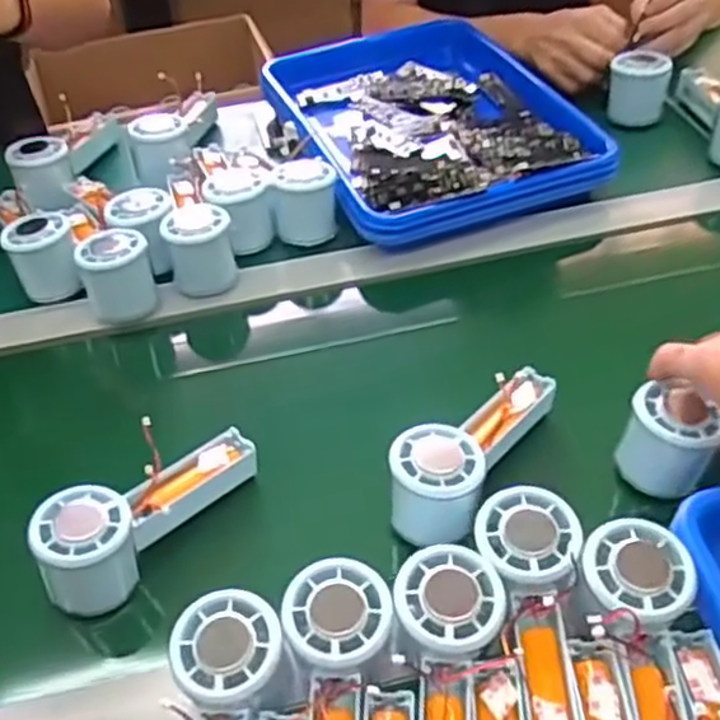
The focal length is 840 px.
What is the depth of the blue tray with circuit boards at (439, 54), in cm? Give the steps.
Edge pixels: (261, 70), (617, 169)
Real span: about 36.6 cm
Span in the image = sqrt((617 - 261)^2 + (169 - 70)^2) = 370 px
Depth = focal length * real span / span in the image = 840 * 36.6 / 370 = 83.1 cm
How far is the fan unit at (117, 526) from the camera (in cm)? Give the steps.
Edge pixels: (29, 551), (257, 463)
Real span: about 15.5 cm
Span in the image = sqrt((257 - 29)^2 + (551 - 463)^2) = 244 px
Depth = focal length * real span / span in the image = 840 * 15.5 / 244 = 53.4 cm
